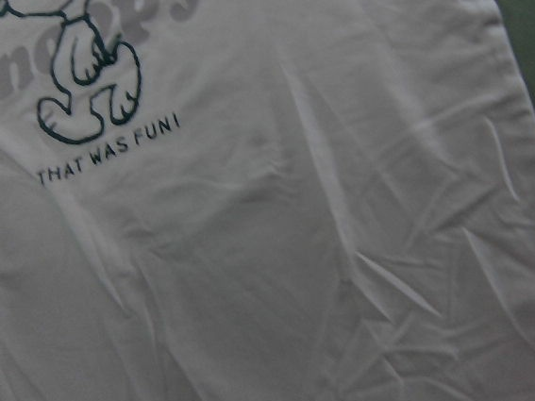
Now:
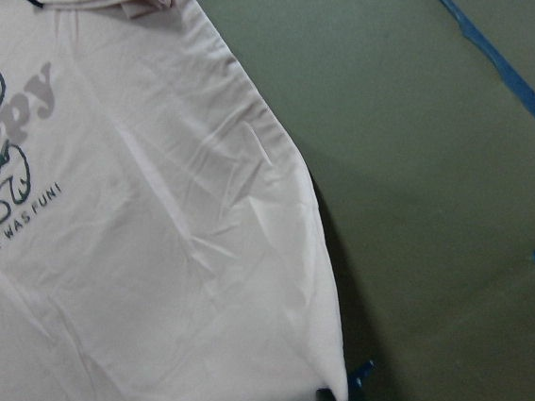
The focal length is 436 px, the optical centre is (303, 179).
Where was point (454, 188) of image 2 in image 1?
out of view
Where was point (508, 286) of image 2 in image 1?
out of view
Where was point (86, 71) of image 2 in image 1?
out of view
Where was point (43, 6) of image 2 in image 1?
out of view
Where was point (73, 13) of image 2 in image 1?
out of view
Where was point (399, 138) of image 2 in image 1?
out of view
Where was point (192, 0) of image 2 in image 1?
out of view
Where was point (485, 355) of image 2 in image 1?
out of view
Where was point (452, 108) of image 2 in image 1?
out of view
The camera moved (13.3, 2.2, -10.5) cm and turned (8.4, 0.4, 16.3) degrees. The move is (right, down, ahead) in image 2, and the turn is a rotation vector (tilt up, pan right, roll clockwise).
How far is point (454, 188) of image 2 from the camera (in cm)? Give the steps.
In image 1: out of view, so can't triangulate
Depth by eye ≈ 28.6 cm
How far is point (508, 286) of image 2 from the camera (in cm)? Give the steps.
In image 1: out of view, so can't triangulate
Depth by eye ≈ 26.8 cm
